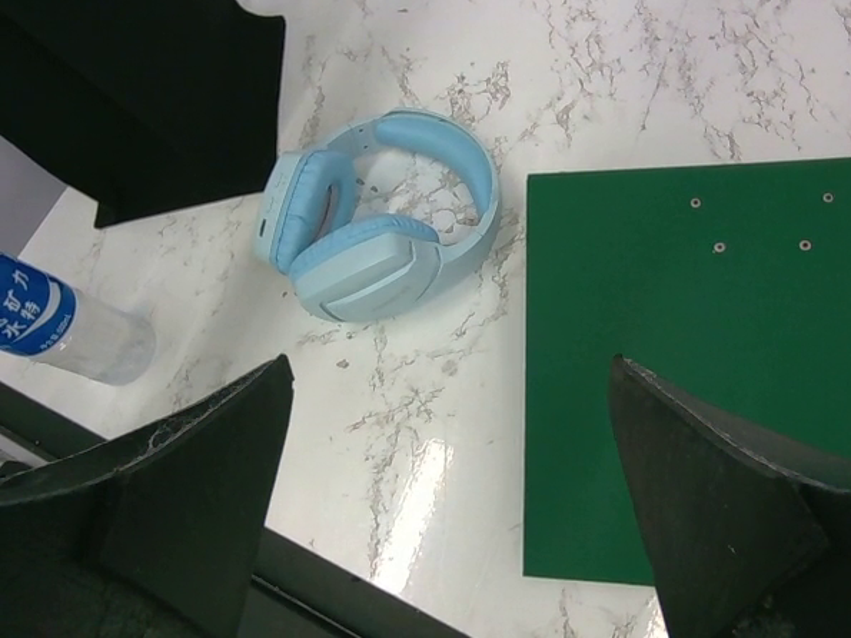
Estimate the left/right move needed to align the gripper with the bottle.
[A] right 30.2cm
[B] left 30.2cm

[B]

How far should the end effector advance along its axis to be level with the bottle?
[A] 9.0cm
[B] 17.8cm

[B]

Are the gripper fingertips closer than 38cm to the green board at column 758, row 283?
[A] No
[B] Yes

[B]

